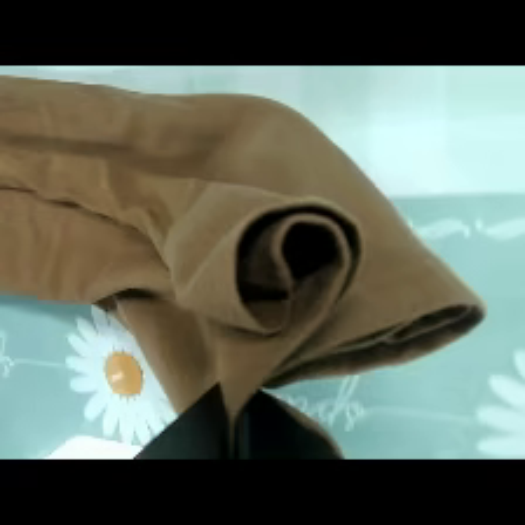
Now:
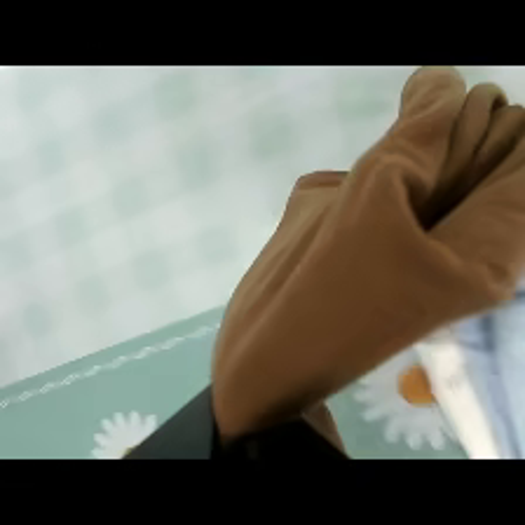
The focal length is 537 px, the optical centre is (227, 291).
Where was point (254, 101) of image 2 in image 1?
out of view
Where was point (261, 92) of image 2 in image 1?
out of view
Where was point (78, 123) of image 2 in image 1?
out of view
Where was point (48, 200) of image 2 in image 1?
out of view
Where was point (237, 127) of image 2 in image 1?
out of view
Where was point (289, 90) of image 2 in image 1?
out of view
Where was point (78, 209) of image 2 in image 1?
out of view
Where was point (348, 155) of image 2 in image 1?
out of view
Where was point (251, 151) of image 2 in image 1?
out of view
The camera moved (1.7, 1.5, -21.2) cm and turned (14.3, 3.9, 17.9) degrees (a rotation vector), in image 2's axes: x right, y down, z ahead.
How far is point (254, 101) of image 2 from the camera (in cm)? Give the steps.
Match in image 1: out of view, so can't triangulate
Depth by eye: about 51.6 cm
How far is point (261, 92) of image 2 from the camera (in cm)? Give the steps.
Match in image 1: out of view, so can't triangulate
Depth by eye: about 51.2 cm
